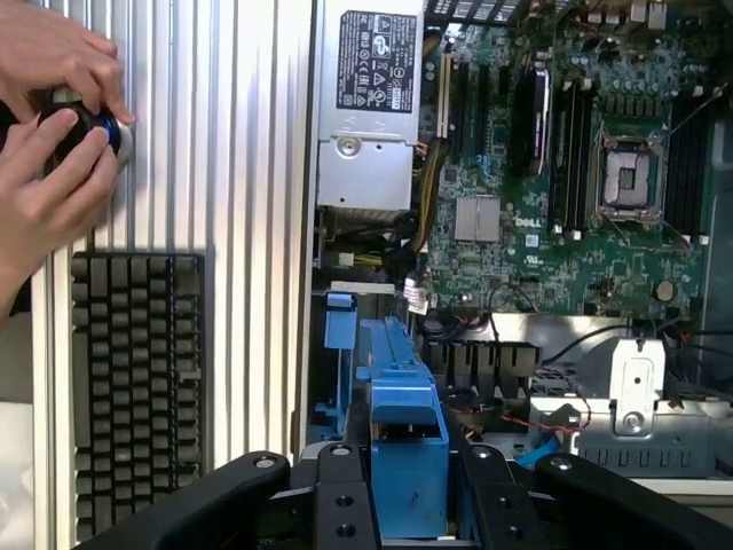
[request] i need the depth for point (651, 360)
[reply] About 38.8 centimeters.
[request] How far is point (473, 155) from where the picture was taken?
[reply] About 45.3 centimeters.
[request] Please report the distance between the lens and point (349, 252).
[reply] About 37.8 centimeters.
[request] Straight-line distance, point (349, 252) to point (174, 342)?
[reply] About 20.3 centimeters.
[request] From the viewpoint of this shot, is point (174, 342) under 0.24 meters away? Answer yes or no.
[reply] No.
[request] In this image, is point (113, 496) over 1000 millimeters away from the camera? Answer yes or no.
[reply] No.
